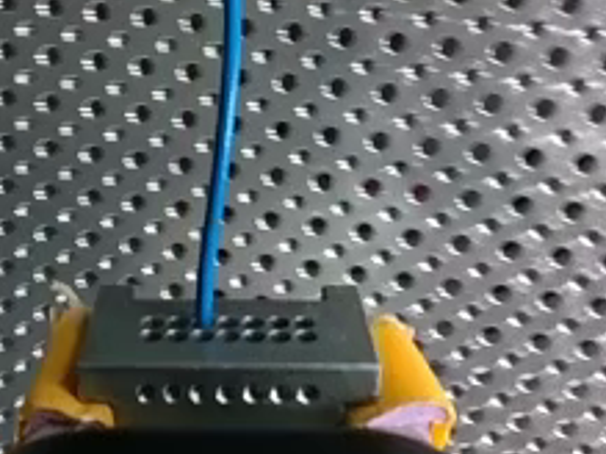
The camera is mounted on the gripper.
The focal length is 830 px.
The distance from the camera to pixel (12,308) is 385 mm.
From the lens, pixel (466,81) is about 334 mm away.
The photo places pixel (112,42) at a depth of 338 mm.
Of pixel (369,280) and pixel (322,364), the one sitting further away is pixel (369,280).
